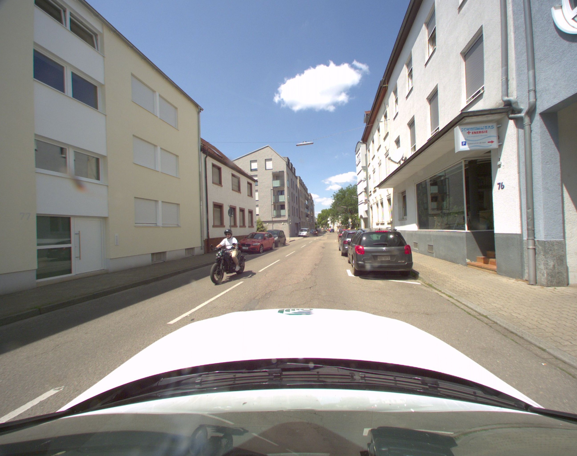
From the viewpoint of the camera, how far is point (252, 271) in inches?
305

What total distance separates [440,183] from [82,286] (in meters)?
12.3

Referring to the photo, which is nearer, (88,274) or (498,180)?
(498,180)

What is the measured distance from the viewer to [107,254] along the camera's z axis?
841 centimetres

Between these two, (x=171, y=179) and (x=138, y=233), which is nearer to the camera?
(x=138, y=233)

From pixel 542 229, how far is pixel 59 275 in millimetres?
13114

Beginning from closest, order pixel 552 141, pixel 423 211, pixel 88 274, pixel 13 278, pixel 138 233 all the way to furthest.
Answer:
1. pixel 552 141
2. pixel 13 278
3. pixel 88 274
4. pixel 138 233
5. pixel 423 211

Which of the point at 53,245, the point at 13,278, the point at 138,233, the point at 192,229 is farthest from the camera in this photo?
the point at 192,229

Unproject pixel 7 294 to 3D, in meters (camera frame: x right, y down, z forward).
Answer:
(-6.73, 1.58, 5.10)

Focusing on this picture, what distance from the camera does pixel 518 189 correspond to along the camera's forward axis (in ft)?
16.8

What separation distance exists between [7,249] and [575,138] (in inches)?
554

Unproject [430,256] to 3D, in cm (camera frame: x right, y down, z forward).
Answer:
(599, 127, 939)

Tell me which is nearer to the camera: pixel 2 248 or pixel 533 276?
pixel 533 276

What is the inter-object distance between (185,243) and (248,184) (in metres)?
11.4

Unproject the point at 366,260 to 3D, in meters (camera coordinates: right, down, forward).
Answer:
(2.16, 0.99, 6.34)

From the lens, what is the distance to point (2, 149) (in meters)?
5.72

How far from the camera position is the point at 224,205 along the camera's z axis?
1717 cm

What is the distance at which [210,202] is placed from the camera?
1523 cm

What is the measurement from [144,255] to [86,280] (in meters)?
3.65

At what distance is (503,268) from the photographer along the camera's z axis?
18.1 feet

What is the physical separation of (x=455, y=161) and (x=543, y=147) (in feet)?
9.56

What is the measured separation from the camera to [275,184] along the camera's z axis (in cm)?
4119

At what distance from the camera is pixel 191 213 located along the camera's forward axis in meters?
13.2
